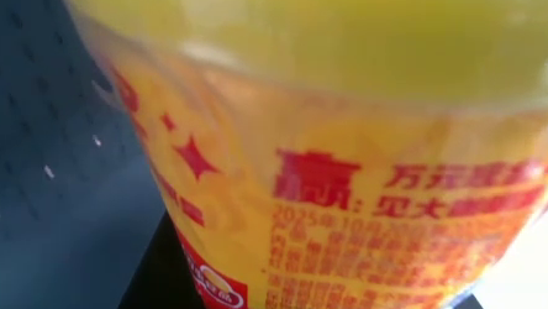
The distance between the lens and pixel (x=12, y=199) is 29 centimeters.
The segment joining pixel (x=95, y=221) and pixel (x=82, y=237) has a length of 2 centimeters.
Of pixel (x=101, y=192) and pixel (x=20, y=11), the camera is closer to pixel (x=20, y=11).
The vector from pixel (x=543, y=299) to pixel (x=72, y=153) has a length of 53 centimeters.
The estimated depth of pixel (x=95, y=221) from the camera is 33 centimeters.
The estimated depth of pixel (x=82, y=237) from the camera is 32 centimeters.
